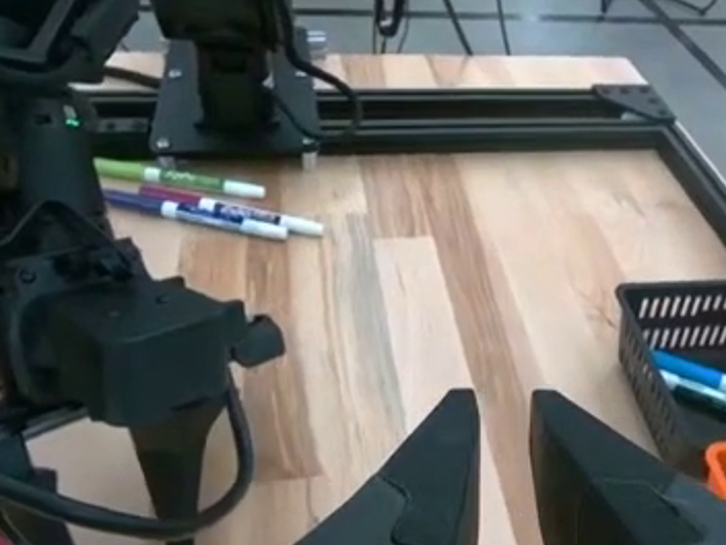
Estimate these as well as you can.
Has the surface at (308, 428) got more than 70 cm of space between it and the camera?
no

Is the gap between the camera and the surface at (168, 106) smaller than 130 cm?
yes

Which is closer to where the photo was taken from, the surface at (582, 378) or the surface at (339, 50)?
surface at (582, 378)

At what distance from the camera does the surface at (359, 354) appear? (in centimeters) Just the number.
40.4

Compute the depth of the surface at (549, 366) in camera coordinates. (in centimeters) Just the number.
39.9

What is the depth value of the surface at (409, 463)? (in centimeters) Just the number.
7.7

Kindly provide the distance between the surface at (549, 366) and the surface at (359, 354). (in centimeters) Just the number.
11.6

